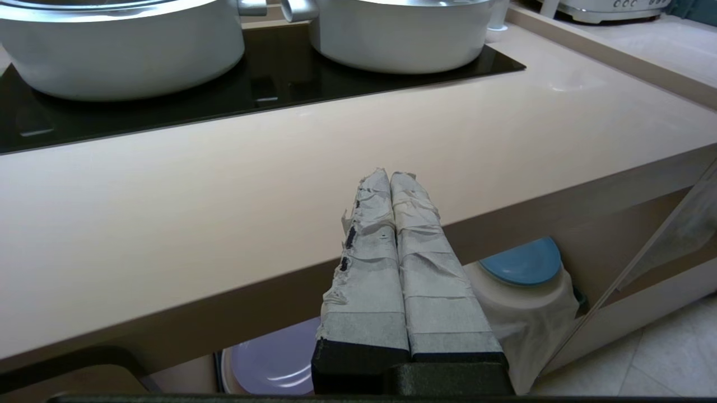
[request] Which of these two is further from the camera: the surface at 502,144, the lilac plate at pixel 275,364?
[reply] The lilac plate at pixel 275,364.
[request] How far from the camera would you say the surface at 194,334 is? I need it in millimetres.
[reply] ~297 mm.
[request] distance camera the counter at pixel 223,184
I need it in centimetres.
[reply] ~37.8 cm.
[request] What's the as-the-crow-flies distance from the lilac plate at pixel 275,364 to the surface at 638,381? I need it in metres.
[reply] ~1.166 m.
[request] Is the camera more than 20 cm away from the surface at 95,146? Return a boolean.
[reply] True
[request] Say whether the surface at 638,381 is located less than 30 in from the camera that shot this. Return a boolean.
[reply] False
